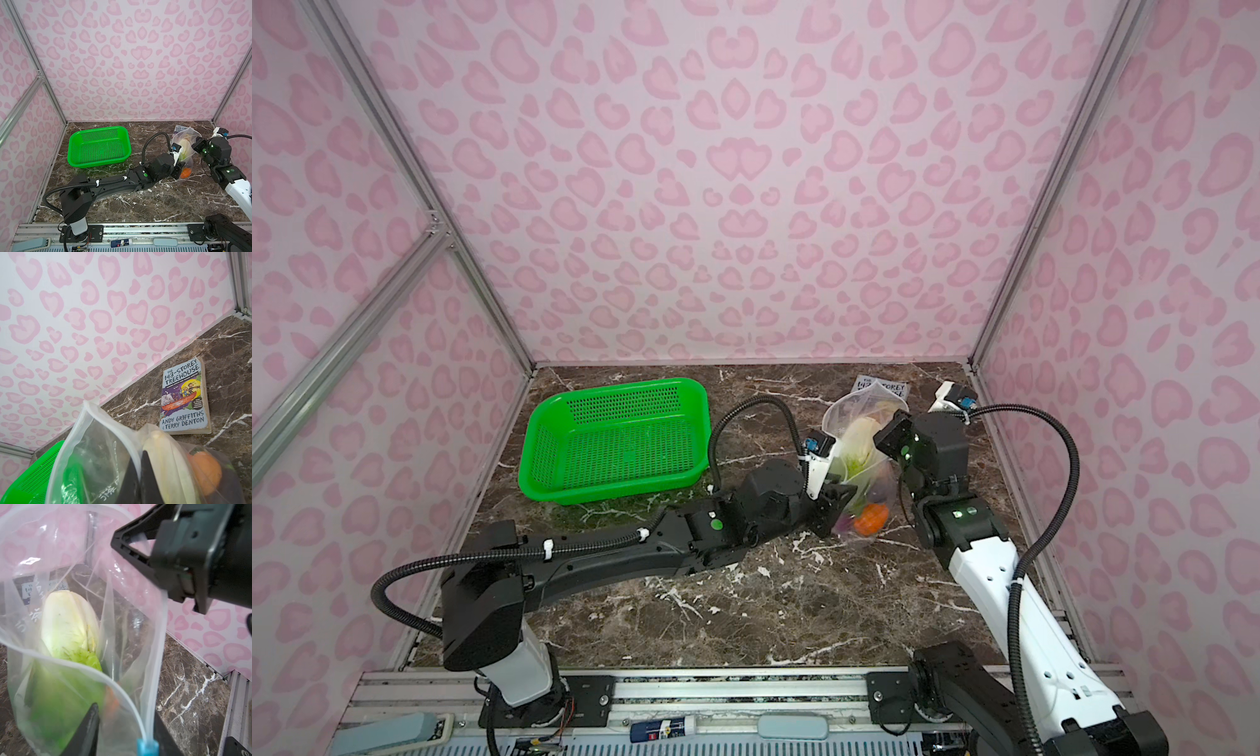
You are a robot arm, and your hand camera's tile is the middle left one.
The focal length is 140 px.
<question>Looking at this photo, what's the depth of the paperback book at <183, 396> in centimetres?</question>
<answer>37.0</answer>
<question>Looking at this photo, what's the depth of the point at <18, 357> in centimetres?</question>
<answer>51.5</answer>
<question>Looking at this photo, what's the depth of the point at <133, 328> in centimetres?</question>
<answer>48.5</answer>
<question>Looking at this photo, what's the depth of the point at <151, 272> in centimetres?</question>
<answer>39.3</answer>
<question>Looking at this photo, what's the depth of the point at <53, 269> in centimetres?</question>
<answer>38.0</answer>
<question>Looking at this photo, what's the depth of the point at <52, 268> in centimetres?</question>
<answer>37.8</answer>
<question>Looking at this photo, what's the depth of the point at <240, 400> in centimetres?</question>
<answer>30.0</answer>
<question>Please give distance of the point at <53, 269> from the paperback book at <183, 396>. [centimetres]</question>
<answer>45.6</answer>
